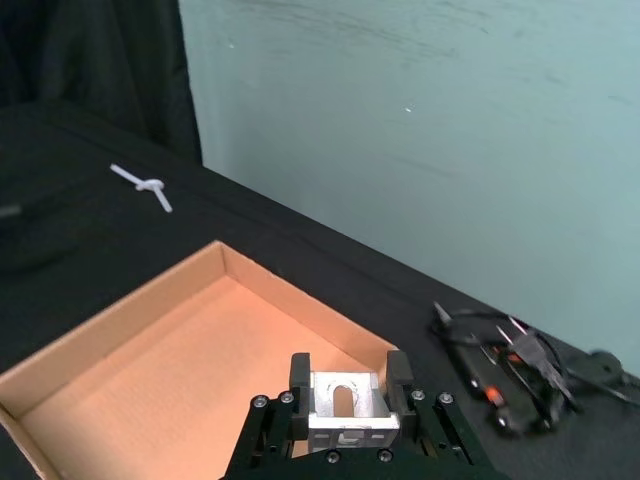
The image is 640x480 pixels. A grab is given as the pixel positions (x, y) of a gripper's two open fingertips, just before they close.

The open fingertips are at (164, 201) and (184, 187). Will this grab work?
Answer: No

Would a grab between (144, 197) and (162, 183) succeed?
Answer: Yes

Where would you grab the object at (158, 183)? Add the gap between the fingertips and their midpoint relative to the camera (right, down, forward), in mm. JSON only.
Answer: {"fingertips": [[134, 201], [163, 179]], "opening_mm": 57, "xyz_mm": [-218, -66, 505]}

